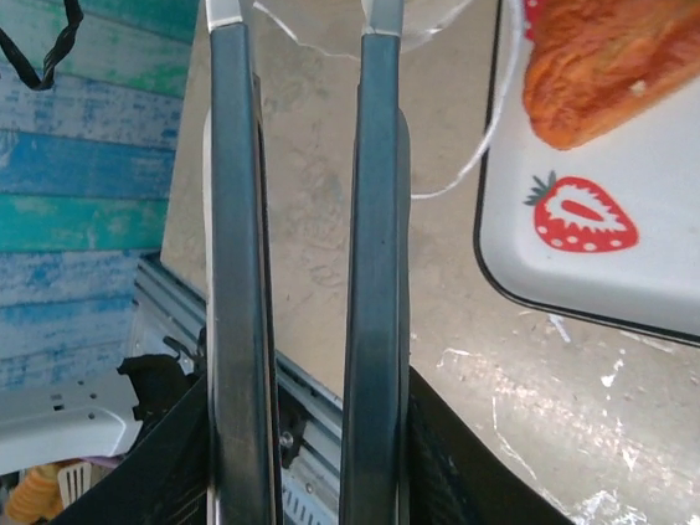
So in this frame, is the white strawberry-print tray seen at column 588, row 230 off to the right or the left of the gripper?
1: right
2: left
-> 1
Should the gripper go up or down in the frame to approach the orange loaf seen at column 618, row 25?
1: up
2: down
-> 1
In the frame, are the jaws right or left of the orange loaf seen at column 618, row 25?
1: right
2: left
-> 2
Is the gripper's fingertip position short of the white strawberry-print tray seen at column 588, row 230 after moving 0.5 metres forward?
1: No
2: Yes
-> 1
